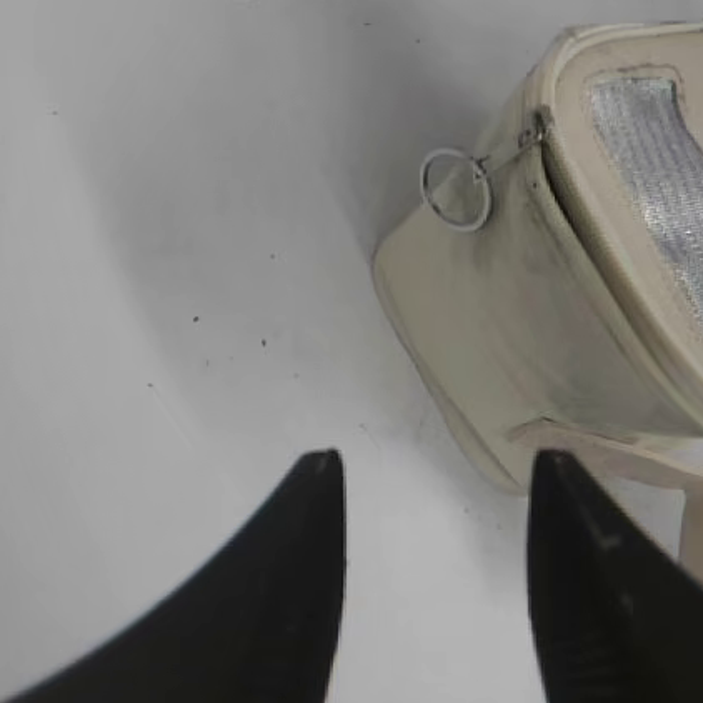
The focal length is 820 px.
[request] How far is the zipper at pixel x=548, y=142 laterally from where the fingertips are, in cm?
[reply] right by 3.5 centimeters
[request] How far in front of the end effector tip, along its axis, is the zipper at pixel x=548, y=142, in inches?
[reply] 5.7 inches
